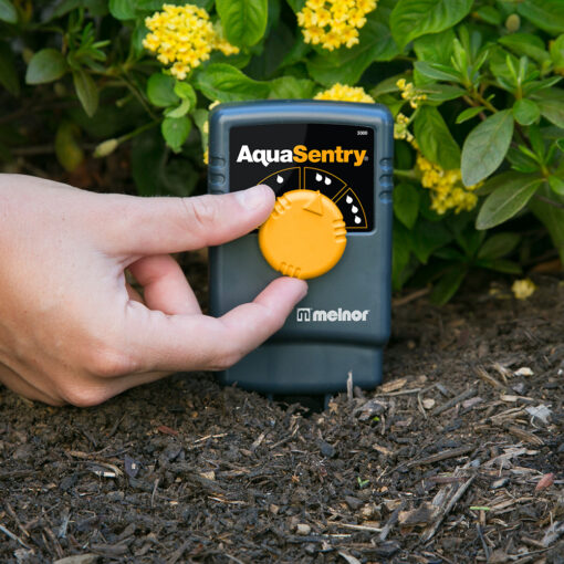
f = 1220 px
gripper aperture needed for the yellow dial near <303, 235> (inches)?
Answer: About 1.4in, judging by the image.
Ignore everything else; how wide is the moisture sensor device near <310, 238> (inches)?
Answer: Somewhere near 2.9in.
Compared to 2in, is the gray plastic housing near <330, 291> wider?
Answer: yes
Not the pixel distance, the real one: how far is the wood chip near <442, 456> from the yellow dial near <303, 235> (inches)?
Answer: 4.1in
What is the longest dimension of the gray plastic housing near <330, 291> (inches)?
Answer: Probably 4.8in.
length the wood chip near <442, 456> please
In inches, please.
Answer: 1.0in.
